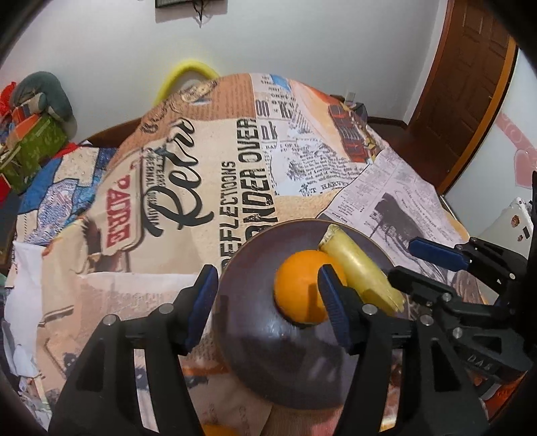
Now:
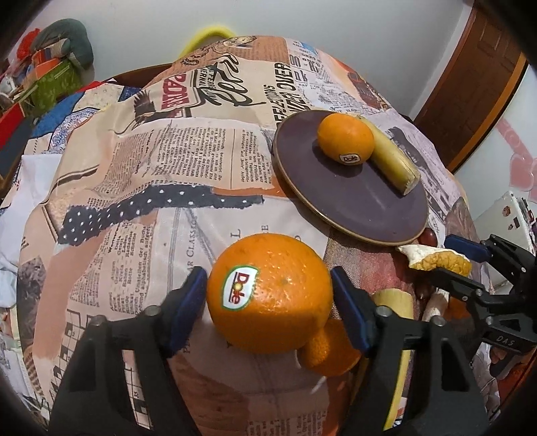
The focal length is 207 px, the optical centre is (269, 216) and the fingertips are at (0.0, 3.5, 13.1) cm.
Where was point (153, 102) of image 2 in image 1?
[100, 229]
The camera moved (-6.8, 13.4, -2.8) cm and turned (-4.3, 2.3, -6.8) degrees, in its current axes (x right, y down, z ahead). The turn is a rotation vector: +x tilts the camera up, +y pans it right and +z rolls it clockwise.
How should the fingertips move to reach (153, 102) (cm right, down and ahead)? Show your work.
Same point in image 1: (100, 229)
Lens distortion: too large to triangulate
Depth ≈ 22.0 cm
Right of the camera ≈ -15.9 cm
Down from the camera ≈ -15.8 cm
Offset = (right, down, depth) - fingertips = (-15.9, -15.8, 22.0) - (0.0, 3.5, 13.1) = (-15.9, -19.3, 8.9) cm
Between the fingers? no
